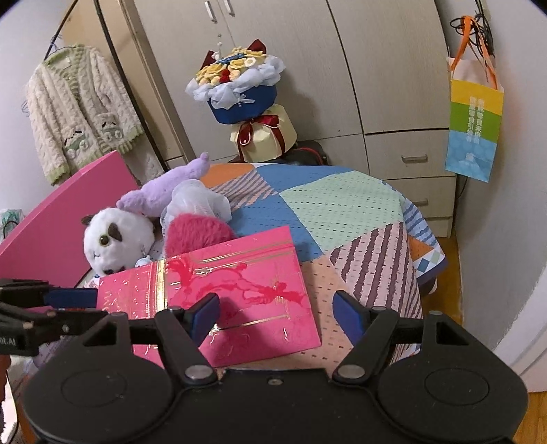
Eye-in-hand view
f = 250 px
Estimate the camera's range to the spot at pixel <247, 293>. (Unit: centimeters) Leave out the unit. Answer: 16.0
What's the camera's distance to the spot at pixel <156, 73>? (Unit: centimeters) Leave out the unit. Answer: 104.7
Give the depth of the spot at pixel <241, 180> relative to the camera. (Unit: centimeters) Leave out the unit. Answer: 38.7
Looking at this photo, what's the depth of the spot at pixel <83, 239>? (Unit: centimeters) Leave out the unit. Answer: 28.7
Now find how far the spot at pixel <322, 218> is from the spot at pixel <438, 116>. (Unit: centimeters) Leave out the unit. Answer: 78.5
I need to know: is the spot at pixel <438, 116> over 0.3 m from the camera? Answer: Yes.
